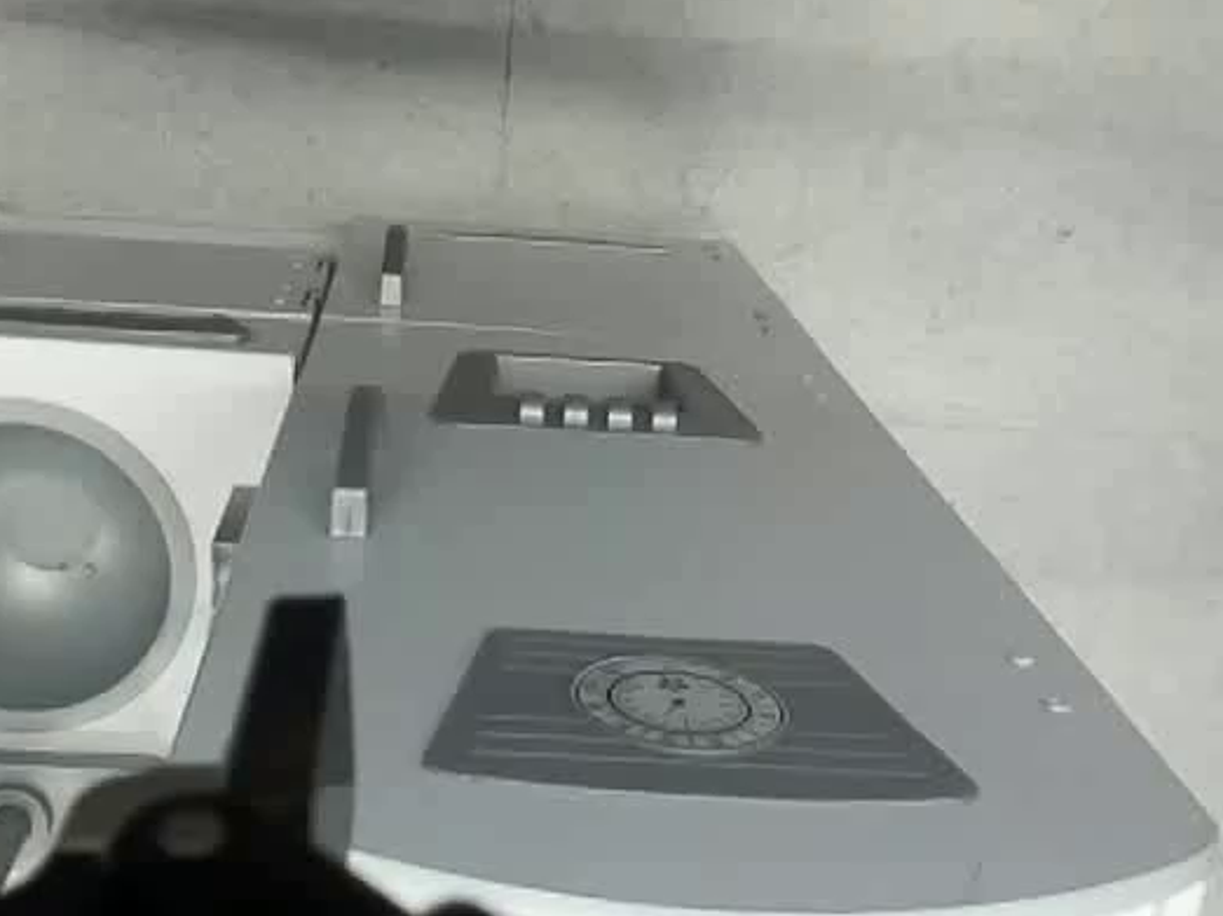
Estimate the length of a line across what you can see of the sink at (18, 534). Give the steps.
Actual size ≈ 15.5 cm
Endpoints: (18, 404), (18, 722)
Size in the image = 722 - 404 = 318 px
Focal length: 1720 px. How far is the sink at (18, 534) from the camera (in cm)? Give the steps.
Depth = focal length * actual size / size in the image = 1720 * 15.5 / 318 = 83.8 cm
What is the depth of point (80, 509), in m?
0.80
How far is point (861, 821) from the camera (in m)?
0.37
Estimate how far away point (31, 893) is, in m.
0.12
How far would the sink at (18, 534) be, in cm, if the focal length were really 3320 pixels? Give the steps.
Depth = focal length * actual size / size in the image = 3320 * 15.5 / 318 = 161.8 cm
